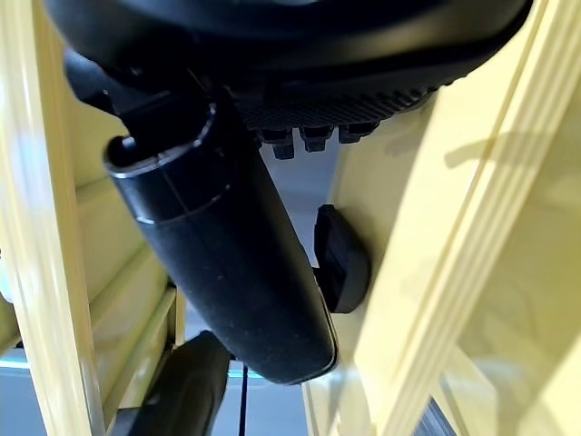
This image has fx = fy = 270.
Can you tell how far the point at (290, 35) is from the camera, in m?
0.047 metres

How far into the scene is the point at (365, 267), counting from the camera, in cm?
38.6 centimetres

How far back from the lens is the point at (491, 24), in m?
0.050 metres

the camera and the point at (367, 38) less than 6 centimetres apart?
yes

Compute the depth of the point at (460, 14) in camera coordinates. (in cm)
4.8 centimetres

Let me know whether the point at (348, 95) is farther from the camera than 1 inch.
yes

